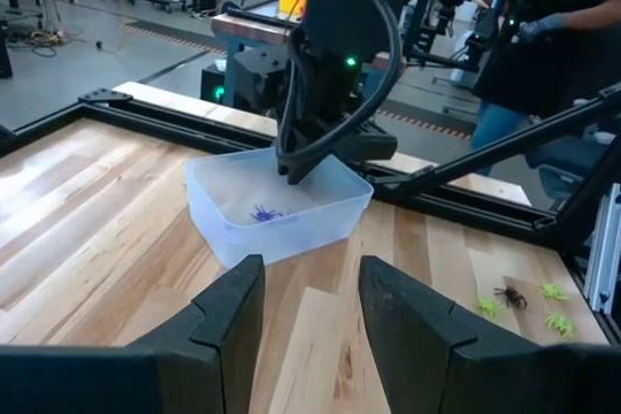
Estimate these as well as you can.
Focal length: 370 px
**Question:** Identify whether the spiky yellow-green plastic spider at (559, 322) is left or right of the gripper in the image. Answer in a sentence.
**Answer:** Pretty sure it's right.

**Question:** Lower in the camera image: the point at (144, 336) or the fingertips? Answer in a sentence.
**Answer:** In the camera image, the point at (144, 336) appears lower than the fingertips.

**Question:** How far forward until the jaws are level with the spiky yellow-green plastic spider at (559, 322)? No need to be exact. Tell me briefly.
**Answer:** Around 23 cm to go.

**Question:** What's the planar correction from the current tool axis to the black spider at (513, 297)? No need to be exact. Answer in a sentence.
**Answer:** It's 25 cm to the right and 18 cm down.

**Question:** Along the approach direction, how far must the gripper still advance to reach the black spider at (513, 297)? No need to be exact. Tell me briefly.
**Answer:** Estimated 26 cm.

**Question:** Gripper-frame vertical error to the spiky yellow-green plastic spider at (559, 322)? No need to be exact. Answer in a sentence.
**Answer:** The gripper should go 19 cm down.

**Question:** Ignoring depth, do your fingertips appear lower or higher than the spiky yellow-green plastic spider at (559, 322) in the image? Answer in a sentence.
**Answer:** In the image, the fingertips appear higher than the spiky yellow-green plastic spider at (559, 322).

